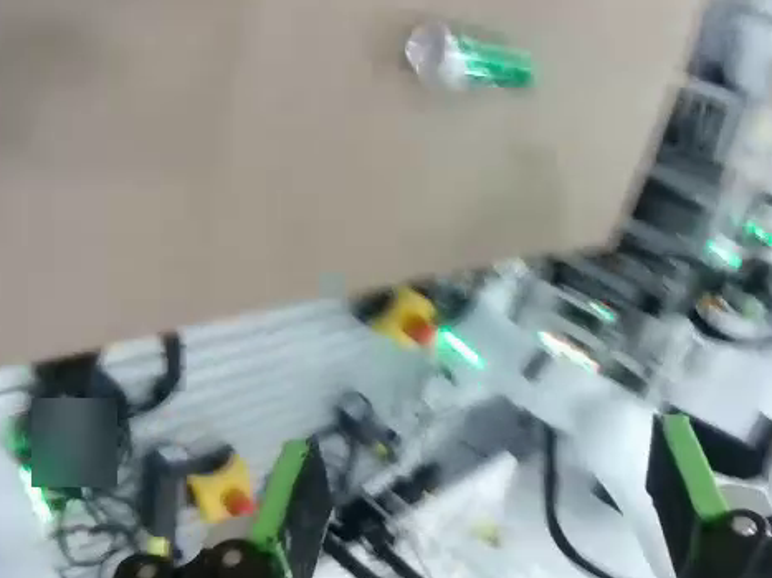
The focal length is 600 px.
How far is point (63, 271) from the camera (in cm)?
34.8
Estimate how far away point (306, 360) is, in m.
0.805
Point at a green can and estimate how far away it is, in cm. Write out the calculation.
Location: (468, 60)
Endpoints: (459, 90), (477, 38)
Size in pixels = sqrt((477 - 459)^2 + (90 - 38)^2) = 55 px
Physical size: about 4.8 cm
Depth = focal length * physical size / size in pixels = 600 * 4.8 / 55 = 52.4 cm
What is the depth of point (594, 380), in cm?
92.8
